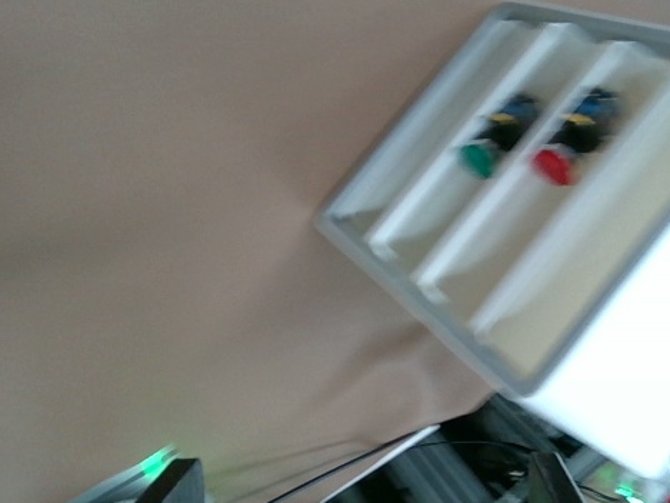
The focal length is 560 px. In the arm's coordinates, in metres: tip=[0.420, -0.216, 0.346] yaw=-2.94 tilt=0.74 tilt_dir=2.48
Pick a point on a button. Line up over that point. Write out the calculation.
Button: at (562, 159)
Where the gripper would land: (144, 110)
Gap right in the image ~ 0.259 m
Gap up in the image ~ -0.040 m
Image right, in the arm's axes = (cos(yaw), sin(yaw)) = (cos(-2.94), sin(-2.94)) = (-0.980, -0.200)
Image up, in the arm's axes = (-sin(yaw), cos(yaw)) = (0.200, -0.980)
Move = gap right * image right + gap up * image up = 0.259 * (-0.980, -0.200) + (-0.040) * (0.200, -0.980) = (-0.262, -0.013) m
Goal = tip + move = (0.420, -0.216) + (-0.262, -0.013) = (0.158, -0.229) m
Distance to move = sqrt((-0.262)**2 + (-0.013)**2) = 0.262 m
Lined up before moving (within 0.02 m)? 0.262 >= 0.02, so no
